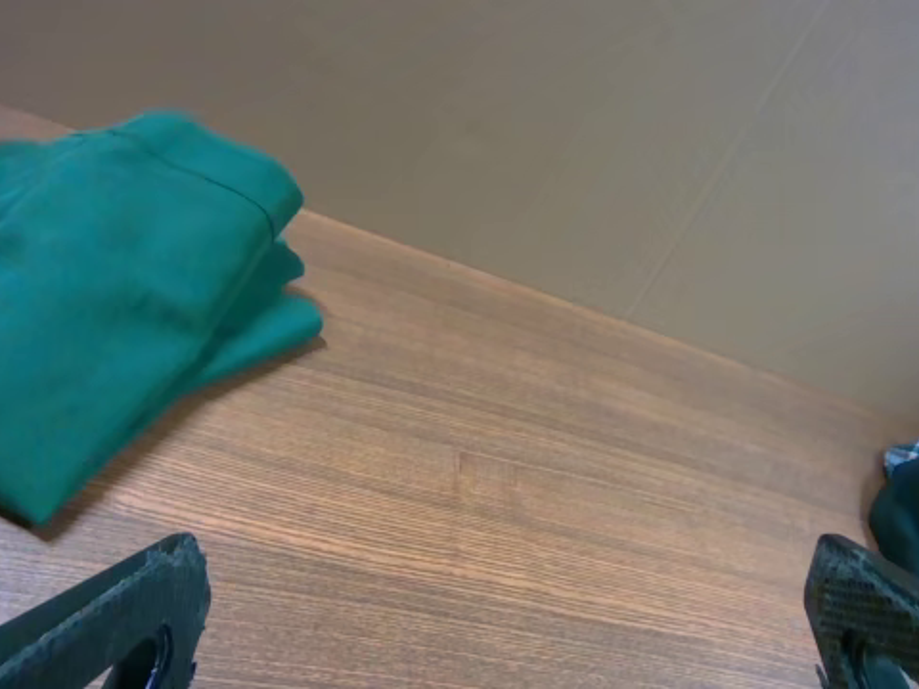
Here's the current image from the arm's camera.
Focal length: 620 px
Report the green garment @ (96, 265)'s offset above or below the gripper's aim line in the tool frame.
24 mm down
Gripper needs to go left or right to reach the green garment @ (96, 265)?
Left
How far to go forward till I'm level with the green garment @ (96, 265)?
Around 213 mm
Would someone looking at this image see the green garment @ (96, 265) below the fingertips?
No
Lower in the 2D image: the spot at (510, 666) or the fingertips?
The spot at (510, 666)
